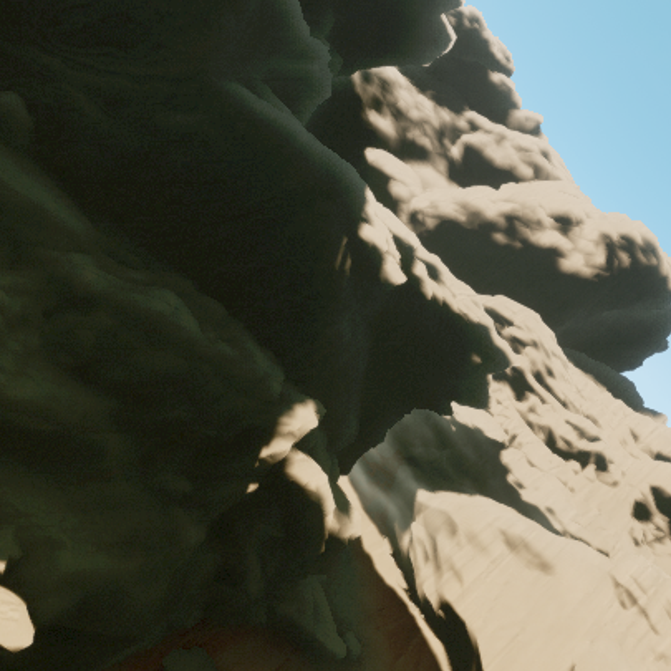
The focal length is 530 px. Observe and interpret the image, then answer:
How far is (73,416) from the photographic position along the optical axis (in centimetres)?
1674

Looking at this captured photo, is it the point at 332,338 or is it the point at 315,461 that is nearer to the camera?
the point at 315,461

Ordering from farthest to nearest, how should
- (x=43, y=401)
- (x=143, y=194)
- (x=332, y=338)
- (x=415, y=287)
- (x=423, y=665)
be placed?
(x=423, y=665) → (x=415, y=287) → (x=332, y=338) → (x=143, y=194) → (x=43, y=401)

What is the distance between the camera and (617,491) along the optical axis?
4816cm

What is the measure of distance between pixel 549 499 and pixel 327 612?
22644 millimetres

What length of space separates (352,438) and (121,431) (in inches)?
617

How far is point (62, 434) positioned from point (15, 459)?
1303 millimetres

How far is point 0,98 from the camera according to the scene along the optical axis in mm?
19241

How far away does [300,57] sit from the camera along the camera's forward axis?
102 feet

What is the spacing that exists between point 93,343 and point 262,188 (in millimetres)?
11684

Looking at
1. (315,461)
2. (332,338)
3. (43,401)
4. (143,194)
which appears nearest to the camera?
(43,401)

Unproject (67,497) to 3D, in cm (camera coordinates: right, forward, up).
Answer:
(-713, 1620, -427)

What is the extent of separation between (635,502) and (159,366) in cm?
4710

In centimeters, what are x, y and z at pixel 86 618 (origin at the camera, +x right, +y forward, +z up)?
(-617, 1552, -710)

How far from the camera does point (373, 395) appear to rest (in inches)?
1332

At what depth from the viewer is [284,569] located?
77.2 feet

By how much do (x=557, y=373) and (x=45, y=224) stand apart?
178 ft

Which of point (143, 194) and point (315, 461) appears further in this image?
point (315, 461)

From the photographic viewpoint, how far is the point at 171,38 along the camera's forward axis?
2218 cm

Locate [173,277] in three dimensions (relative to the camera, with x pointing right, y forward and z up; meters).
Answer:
(-6.80, 23.83, 2.66)

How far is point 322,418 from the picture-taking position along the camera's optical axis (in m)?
25.9

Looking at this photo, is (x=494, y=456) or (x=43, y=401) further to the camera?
(x=494, y=456)

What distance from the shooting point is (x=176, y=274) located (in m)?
24.4
